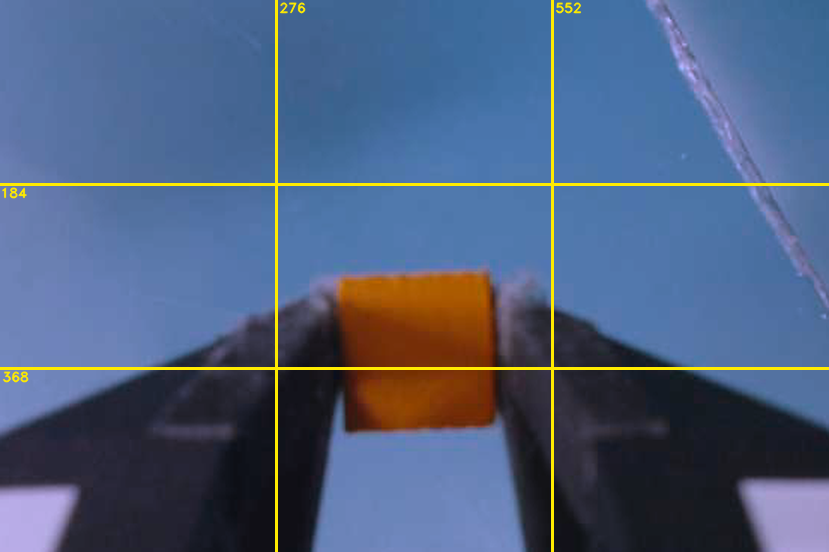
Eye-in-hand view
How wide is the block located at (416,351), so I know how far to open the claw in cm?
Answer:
2.2 cm.
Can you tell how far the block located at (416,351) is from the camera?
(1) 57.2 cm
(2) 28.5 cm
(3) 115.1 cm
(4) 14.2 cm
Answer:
(4) 14.2 cm
